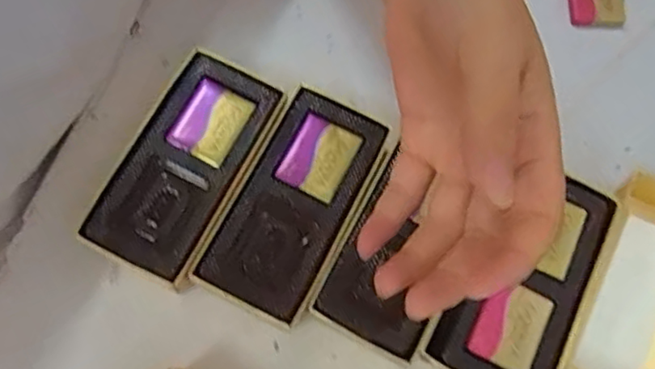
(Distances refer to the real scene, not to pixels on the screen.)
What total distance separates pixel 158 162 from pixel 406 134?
128mm

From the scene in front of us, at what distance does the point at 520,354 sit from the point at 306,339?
0.104m

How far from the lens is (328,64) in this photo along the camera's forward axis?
1.204ft

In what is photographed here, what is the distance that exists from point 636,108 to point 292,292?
9.24 inches

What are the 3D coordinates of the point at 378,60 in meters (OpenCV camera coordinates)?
(0.030, -0.073, 0.369)

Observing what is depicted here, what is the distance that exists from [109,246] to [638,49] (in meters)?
0.327

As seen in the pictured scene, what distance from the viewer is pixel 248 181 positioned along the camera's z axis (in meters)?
0.314

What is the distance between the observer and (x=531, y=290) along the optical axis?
30.1 cm

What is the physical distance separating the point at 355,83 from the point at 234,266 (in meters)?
0.131

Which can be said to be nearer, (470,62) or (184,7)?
(470,62)

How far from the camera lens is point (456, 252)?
232 mm

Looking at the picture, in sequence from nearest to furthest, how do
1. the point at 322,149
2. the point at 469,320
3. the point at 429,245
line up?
the point at 429,245 → the point at 469,320 → the point at 322,149

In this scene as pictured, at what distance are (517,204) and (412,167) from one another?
0.179 ft

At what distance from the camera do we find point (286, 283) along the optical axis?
299 mm

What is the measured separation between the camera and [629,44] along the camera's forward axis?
15.16 inches

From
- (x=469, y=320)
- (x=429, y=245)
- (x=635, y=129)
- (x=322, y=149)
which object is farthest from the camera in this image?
(x=635, y=129)

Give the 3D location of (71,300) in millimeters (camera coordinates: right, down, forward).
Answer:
(-131, 60, 320)

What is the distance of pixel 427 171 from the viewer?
0.846 ft

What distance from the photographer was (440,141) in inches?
9.82

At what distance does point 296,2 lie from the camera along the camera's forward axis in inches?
14.77

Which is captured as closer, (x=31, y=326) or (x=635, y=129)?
(x=31, y=326)

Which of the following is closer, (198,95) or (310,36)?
(198,95)

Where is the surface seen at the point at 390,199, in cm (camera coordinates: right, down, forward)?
(2.6, 0.6, 25.6)
